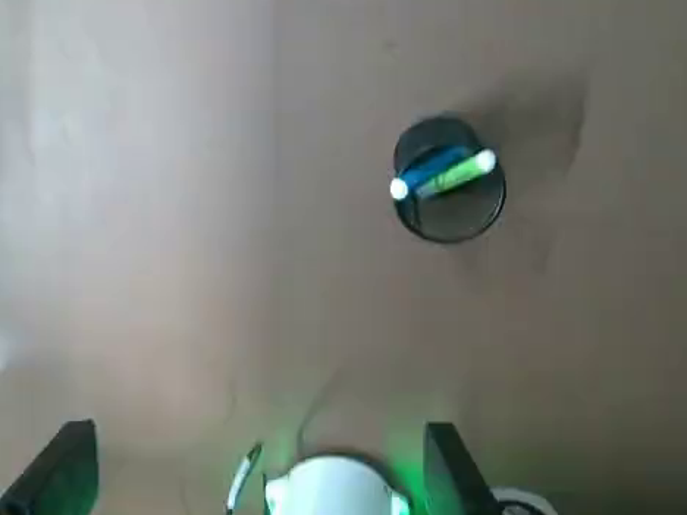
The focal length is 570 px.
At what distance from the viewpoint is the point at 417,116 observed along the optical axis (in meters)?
0.536

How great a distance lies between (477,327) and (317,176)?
0.800ft

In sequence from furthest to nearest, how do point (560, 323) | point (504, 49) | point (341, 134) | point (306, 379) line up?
point (306, 379) > point (560, 323) > point (341, 134) > point (504, 49)

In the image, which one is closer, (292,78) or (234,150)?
(292,78)

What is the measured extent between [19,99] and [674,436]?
81.2 centimetres

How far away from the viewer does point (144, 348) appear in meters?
0.687

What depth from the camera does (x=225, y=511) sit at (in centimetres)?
81.2

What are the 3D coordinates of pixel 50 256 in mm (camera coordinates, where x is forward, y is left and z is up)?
(633, 340, 1)

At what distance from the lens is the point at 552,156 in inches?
21.52

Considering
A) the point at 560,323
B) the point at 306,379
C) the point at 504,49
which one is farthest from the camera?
the point at 306,379

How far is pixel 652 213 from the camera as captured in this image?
22.35 inches

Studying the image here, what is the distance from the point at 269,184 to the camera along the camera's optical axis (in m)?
0.577

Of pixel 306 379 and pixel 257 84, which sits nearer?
pixel 257 84

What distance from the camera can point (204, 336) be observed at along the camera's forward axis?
0.672 meters

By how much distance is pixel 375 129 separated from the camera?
544 mm

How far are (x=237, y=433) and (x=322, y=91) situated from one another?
0.455 meters

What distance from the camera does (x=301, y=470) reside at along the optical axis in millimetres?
736

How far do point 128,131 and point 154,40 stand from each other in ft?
0.319

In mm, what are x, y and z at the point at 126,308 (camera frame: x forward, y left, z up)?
(660, 258, -61)

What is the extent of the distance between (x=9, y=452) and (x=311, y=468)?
44.7 centimetres

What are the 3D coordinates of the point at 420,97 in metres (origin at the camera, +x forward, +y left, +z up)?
(0.528, -0.071, 0.149)

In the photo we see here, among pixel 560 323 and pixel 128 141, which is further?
pixel 560 323

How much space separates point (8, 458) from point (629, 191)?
34.33 inches
